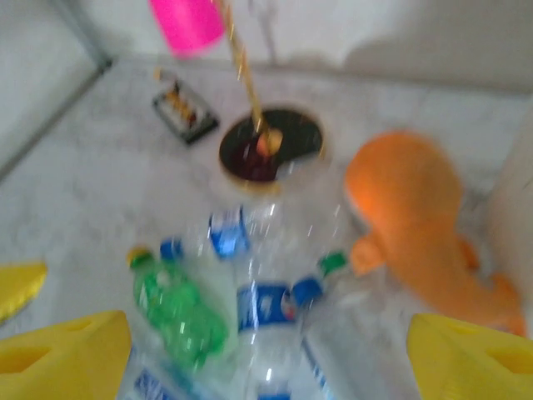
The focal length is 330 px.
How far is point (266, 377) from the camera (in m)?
0.284
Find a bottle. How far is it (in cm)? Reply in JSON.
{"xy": [193, 332], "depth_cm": 30.7}
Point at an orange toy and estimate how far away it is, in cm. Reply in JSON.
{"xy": [402, 183], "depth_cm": 30.6}
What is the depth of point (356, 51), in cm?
49.3
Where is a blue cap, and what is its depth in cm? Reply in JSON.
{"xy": [306, 291], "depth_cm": 31.6}
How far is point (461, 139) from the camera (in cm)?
41.5
